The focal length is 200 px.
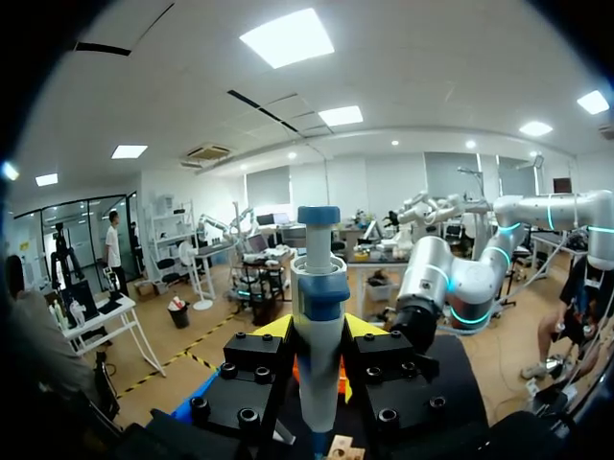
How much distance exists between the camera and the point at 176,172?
394.1cm

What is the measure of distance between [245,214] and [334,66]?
107.80 inches

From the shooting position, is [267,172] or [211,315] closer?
[211,315]

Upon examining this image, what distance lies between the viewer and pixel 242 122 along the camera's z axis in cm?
247.4

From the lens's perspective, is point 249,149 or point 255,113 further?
point 249,149

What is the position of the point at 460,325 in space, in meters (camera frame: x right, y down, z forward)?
(0.310, 0.184, 0.328)

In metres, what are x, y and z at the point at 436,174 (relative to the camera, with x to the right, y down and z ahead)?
(3.041, -1.655, 4.373)

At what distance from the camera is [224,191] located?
221.77 inches

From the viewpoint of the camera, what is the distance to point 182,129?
2.144 metres

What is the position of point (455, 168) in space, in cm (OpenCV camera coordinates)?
(358.6, -185.5, 415.4)

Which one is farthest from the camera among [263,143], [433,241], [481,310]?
[263,143]

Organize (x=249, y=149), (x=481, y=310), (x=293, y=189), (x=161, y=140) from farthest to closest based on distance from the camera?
(x=293, y=189) > (x=249, y=149) > (x=161, y=140) > (x=481, y=310)

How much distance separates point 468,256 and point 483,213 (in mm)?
2430

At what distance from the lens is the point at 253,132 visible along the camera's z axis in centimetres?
299.2

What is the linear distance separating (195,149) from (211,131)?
871 millimetres

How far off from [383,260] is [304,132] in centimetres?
282.6

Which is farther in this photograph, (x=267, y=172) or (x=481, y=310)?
(x=267, y=172)

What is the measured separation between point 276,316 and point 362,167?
166.50 inches

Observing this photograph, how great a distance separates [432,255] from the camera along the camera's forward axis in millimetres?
367

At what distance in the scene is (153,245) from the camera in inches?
133.50

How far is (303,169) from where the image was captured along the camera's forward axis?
553.2 cm

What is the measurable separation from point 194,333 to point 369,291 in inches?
87.43

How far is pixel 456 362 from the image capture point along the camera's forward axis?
454 mm
